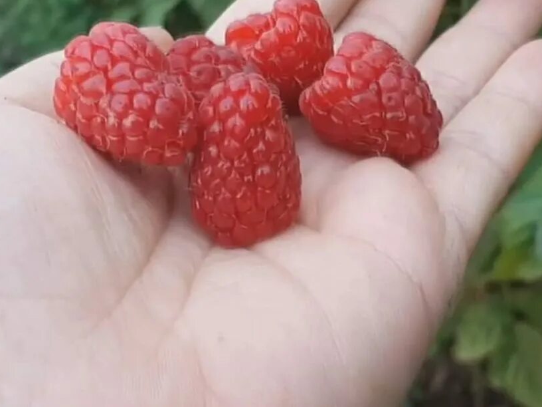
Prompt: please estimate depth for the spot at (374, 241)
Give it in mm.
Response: 258mm

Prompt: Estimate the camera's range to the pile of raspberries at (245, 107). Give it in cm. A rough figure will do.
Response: 26cm

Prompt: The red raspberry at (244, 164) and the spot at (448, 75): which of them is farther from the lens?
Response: the spot at (448, 75)

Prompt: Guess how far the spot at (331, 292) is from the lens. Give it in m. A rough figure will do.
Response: 0.25m

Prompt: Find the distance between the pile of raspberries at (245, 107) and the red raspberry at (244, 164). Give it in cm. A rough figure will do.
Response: 1cm

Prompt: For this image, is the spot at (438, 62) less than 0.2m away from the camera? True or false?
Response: false

